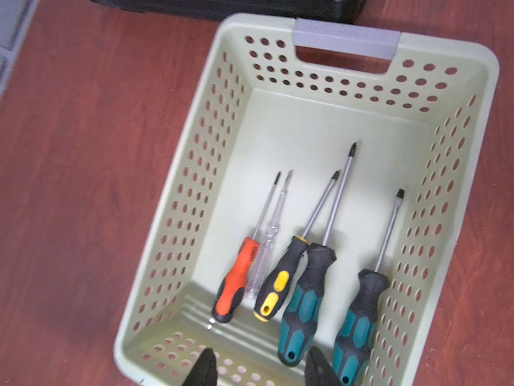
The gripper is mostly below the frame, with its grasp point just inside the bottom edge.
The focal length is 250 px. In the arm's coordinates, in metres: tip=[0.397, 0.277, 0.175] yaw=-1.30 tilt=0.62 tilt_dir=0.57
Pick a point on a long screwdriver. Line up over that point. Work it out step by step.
Long screwdriver: at (231, 290)
Going straight down, the gripper lands at: (299, 300)
Error right in the picture ≈ -0.067 m
Error up in the picture ≈ 0.007 m
Picture right, in the arm's axes = (cos(yaw), sin(yaw)) = (cos(-1.30), sin(-1.30)) = (0.267, -0.964)
Picture up, in the arm's axes = (-sin(yaw), cos(yaw)) = (0.964, 0.267)
Move = error right * picture right + error up * picture up = -0.067 * (0.267, -0.964) + 0.007 * (0.964, 0.267) = (-0.011, 0.066) m
Goal = tip + move = (0.397, 0.277) + (-0.011, 0.066) = (0.386, 0.343) m
Length of the move = sqrt((-0.011)^2 + 0.066^2) = 0.067 m
Lined up to begin with (within 0.02 m)? 0.067 >= 0.02, so no
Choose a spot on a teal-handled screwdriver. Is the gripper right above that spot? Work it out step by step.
Teal-handled screwdriver: at (298, 327)
Going straight down, the gripper lands at: (299, 300)
Error right in the picture ≈ -0.001 m
Error up in the picture ≈ -0.021 m
Picture right, in the arm's axes = (cos(yaw), sin(yaw)) = (cos(-1.30), sin(-1.30)) = (0.267, -0.964)
Picture up, in the arm's axes = (-sin(yaw), cos(yaw)) = (0.964, 0.267)
Move = error right * picture right + error up * picture up = -0.001 * (0.267, -0.964) + (-0.021) * (0.964, 0.267) = (-0.021, -0.005) m
Goal = tip + move = (0.397, 0.277) + (-0.021, -0.005) = (0.376, 0.272) m
Length of the move = sqrt((-0.021)^2 + (-0.005)^2) = 0.022 m
Lined up (within 0.02 m)? 0.022 >= 0.02, so no
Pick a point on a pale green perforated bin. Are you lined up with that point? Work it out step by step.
Pale green perforated bin: at (281, 114)
Going straight down, the gripper lands at: (299, 300)
Error right in the picture ≈ -0.020 m
Error up in the picture ≈ 0.184 m
Picture right, in the arm's axes = (cos(yaw), sin(yaw)) = (cos(-1.30), sin(-1.30)) = (0.267, -0.964)
Picture up, in the arm's axes = (-sin(yaw), cos(yaw)) = (0.964, 0.267)
Move = error right * picture right + error up * picture up = -0.020 * (0.267, -0.964) + 0.184 * (0.964, 0.267) = (0.172, 0.068) m
Goal = tip + move = (0.397, 0.277) + (0.172, 0.068) = (0.569, 0.345) m
Length of the move = sqrt(0.172^2 + 0.068^2) = 0.185 m
Lined up (within 0.02 m)? 0.185 >= 0.02, so no
